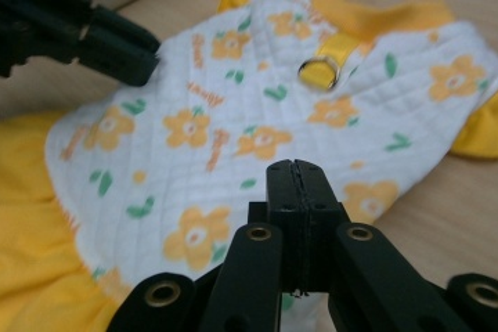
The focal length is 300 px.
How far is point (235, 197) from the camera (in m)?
0.140
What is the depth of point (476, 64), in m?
0.160
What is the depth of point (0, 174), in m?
0.167
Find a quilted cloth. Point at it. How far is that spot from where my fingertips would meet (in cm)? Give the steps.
Where the fingertips would meet: pixel (290, 183), depth ≈ 11.2 cm
Quilted cloth: pixel (162, 152), depth ≈ 16.6 cm
Ahead = object depth − fingertip depth = 16.6 − 11.2 = 5.4 cm
Right of the fingertips ≈ -6.6 cm
Down from the fingertips ≈ -1.4 cm
Straight-line distance = √(ahead² + right² + down²) = √(5.4² + (-6.6)² + (-1.4)²) = 8.6 cm
